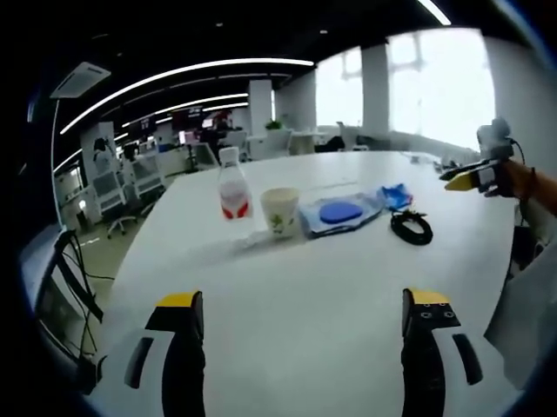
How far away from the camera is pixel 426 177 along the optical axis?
0.73 m

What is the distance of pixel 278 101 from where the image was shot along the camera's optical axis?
5.62 m

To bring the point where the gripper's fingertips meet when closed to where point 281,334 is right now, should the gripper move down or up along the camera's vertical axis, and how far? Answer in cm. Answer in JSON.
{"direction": "down", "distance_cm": 8.9}

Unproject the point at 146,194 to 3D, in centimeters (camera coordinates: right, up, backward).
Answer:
(-236.7, 31.0, -218.3)

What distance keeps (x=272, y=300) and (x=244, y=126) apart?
6.13 m

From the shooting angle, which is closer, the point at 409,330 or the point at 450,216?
the point at 409,330

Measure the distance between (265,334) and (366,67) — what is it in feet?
12.34

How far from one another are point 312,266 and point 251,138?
2.90 m

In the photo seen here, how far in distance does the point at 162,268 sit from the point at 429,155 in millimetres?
1912

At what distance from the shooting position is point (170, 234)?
1.217 ft

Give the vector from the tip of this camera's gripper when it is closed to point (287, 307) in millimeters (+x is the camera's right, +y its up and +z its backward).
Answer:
(-9, -70, -90)

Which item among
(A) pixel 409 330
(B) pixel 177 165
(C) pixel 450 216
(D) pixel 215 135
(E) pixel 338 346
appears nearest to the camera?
(A) pixel 409 330

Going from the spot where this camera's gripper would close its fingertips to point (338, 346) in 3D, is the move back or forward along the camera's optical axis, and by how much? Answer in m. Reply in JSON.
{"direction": "forward", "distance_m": 0.038}

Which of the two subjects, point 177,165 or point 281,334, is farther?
point 177,165

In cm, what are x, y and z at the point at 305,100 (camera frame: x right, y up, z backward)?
(24.5, 309.3, -434.4)

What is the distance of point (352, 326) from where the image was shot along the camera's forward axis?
184 millimetres

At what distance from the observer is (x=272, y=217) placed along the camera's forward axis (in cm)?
32.7

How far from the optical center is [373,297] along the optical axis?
0.713 feet

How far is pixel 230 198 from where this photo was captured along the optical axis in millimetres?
278

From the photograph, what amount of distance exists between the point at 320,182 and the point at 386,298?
492 mm

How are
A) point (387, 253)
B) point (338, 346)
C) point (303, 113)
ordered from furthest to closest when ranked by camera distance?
point (303, 113) → point (387, 253) → point (338, 346)

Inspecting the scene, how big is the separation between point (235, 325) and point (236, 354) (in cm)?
4.1

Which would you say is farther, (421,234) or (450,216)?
(450,216)

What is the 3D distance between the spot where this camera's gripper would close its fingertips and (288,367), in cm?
11.0

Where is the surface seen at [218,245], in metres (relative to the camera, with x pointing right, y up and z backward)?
(-0.155, -0.062, -0.336)

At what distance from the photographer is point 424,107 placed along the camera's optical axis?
178.9 cm

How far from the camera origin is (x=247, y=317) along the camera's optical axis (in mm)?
200
